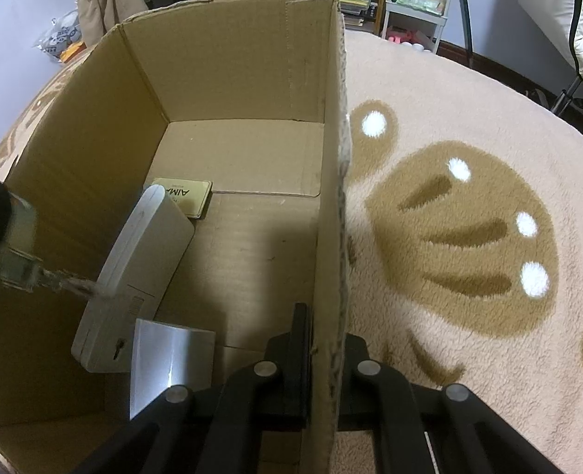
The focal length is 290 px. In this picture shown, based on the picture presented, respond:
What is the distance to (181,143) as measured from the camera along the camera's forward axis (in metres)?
0.21

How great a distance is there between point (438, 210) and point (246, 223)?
0.13 meters

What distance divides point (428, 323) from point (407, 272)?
3.5 cm

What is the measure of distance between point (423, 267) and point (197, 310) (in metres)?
0.14

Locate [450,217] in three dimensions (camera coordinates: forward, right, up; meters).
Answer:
(0.181, 0.112, 0.014)

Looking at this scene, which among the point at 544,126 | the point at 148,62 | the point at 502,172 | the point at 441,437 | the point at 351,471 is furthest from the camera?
the point at 544,126

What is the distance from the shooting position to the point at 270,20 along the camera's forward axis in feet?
0.43

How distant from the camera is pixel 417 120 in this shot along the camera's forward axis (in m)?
0.22

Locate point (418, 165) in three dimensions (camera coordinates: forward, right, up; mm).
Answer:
(200, 97, 55)

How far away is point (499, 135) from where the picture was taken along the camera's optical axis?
8.48 inches

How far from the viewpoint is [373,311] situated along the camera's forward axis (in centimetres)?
16.2

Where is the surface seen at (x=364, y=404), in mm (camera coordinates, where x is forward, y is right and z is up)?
(67, 19, -46)

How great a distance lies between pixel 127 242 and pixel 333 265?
4.56 inches

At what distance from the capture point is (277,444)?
131mm

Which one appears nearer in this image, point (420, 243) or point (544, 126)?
point (420, 243)

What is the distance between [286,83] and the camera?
0.18 metres

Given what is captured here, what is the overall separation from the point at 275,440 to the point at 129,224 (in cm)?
14.3

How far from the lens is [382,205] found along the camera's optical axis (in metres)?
0.19

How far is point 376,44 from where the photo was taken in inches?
11.24

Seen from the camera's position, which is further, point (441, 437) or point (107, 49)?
point (107, 49)

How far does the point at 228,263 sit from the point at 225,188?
54mm

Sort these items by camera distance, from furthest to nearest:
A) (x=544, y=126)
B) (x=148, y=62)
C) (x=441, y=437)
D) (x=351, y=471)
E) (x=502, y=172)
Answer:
(x=544, y=126) > (x=502, y=172) > (x=148, y=62) > (x=351, y=471) > (x=441, y=437)

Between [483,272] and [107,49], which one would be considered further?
[483,272]
